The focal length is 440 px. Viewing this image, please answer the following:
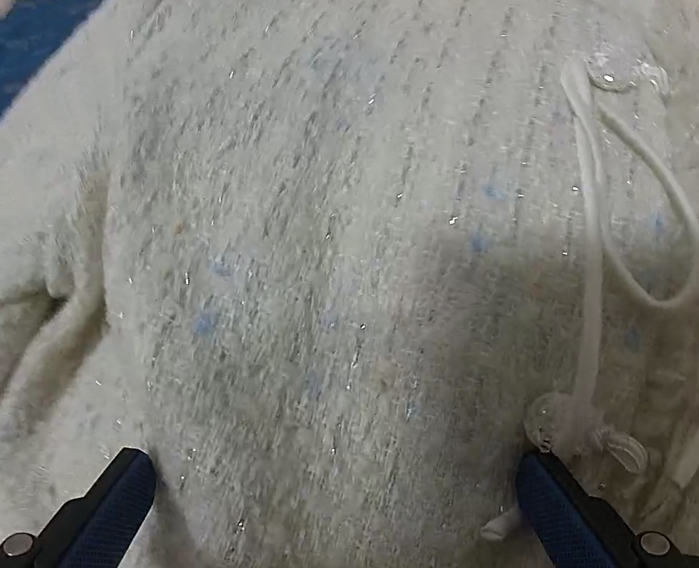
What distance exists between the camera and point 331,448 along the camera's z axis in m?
0.093

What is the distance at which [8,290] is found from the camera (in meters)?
0.124

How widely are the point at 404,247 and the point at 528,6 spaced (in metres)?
0.093

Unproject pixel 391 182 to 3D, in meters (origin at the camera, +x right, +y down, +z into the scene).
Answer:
(0.010, -0.024, 0.102)

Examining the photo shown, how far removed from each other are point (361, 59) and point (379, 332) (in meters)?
0.079

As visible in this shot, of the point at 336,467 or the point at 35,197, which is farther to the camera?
the point at 35,197

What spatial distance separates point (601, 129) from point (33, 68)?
300 mm

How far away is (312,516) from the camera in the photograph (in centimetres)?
9.0

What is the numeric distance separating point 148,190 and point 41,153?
0.078 metres

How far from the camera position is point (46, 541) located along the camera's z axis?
0.058 metres

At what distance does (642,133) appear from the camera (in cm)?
9.1

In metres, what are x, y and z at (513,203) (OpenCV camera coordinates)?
(0.037, -0.019, 0.094)

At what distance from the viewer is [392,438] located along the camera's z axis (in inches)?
3.58

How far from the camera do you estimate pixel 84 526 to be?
66 mm

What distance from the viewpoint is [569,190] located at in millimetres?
92

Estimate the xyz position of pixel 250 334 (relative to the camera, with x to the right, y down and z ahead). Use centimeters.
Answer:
(-2.3, 1.2, 10.1)

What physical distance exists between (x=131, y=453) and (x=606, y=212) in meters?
0.130

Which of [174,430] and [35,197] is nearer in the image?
[174,430]

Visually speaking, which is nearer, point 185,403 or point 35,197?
point 185,403

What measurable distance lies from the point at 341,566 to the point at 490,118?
0.373 ft

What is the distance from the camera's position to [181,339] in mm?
103
